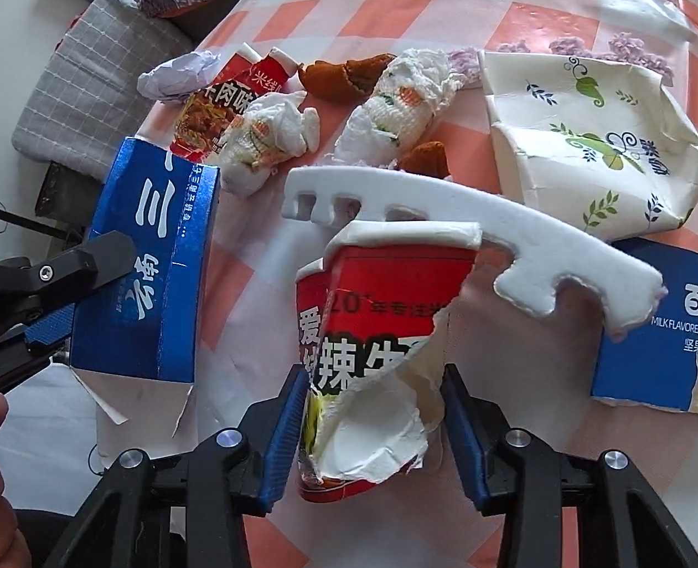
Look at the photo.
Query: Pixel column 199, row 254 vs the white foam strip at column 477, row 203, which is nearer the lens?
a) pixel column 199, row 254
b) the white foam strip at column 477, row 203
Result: b) the white foam strip at column 477, row 203
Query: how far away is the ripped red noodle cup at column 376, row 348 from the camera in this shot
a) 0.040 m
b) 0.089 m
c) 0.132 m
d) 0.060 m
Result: b) 0.089 m
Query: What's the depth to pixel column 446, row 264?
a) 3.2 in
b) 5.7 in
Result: a) 3.2 in
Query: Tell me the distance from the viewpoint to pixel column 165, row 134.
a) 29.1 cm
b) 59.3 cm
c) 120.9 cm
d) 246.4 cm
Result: a) 29.1 cm
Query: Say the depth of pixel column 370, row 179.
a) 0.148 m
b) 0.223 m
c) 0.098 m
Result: c) 0.098 m
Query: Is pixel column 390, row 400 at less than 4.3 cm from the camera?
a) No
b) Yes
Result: a) No
